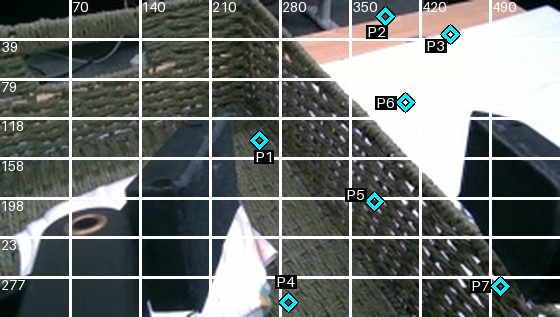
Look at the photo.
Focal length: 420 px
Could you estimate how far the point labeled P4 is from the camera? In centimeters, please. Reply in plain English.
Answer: The camera is 28.4 cm from the point labeled P4.
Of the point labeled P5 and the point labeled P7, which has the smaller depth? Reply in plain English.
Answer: The point labeled P7 is nearer the lens.
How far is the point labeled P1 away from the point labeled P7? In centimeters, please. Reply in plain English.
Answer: I'd say 25.6 cm.
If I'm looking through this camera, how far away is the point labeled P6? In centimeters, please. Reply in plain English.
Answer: That's 45.4 cm.
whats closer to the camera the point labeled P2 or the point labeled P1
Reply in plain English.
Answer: The point labeled P1.
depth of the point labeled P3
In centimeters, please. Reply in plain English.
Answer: 57.0 cm, roughly.
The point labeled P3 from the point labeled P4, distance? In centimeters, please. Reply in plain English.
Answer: Around 45.7 cm.
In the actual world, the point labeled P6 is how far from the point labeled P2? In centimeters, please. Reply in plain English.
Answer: Around 181.1 cm.
